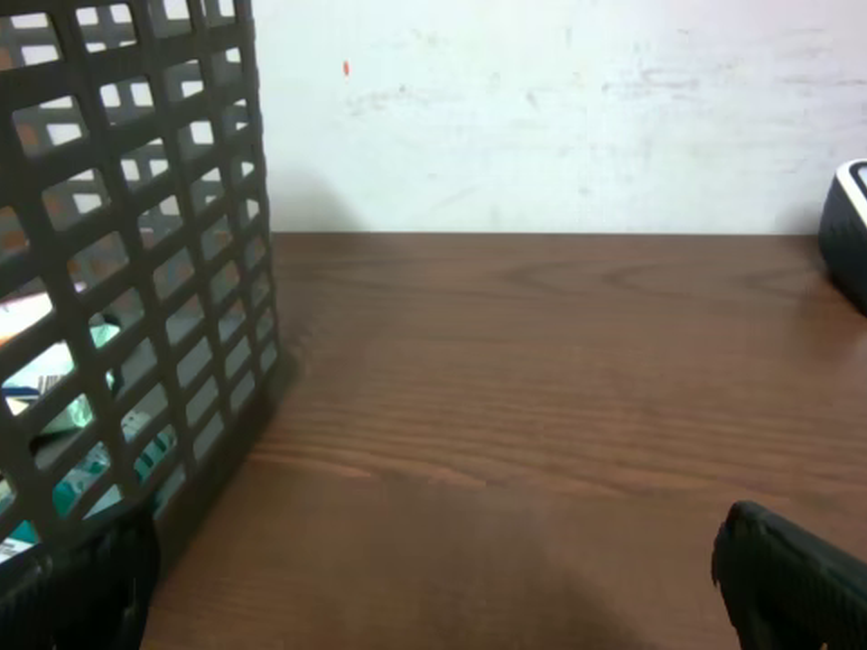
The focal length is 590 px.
Which ways, and how much each, should the gripper shift so its fingertips land on the grey plastic basket at column 20, row 92 (millimetres)? Tell me briefly.
Answer:
Roughly 114 millimetres left, 59 millimetres up and 103 millimetres forward.
